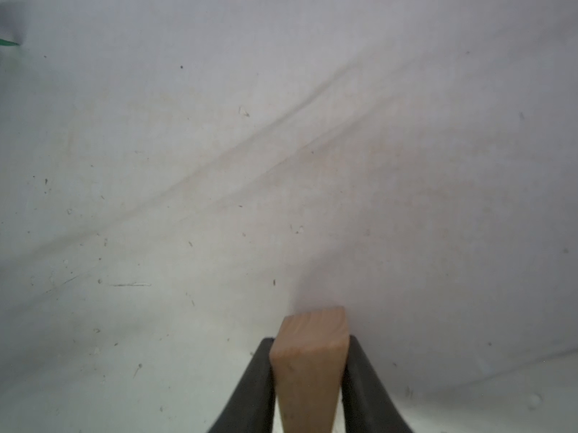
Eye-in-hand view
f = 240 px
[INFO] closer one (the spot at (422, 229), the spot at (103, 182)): spot at (422, 229)
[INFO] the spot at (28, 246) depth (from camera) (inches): 6.8
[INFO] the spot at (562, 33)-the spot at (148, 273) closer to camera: spot at (562, 33)
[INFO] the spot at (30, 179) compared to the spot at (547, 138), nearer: spot at (547, 138)
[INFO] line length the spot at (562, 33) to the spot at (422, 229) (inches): 3.2
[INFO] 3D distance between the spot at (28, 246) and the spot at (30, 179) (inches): 1.6
